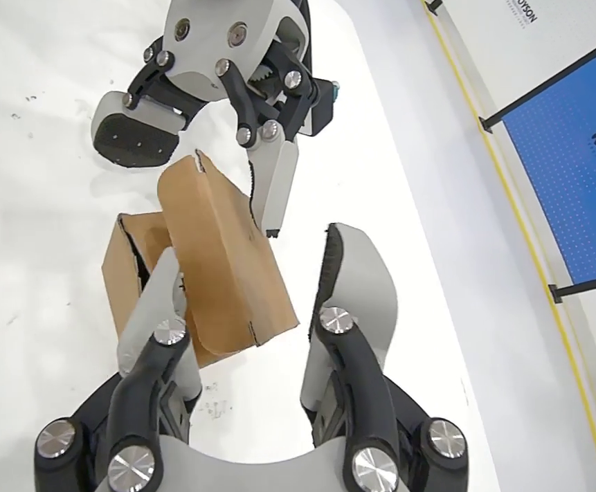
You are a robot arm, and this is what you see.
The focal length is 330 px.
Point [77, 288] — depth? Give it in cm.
20.2
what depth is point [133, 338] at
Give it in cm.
8.7
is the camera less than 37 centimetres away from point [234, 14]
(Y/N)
Y
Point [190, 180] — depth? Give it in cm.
12.9
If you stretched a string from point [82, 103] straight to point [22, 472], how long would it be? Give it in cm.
24.7
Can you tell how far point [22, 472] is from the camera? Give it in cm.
15.8
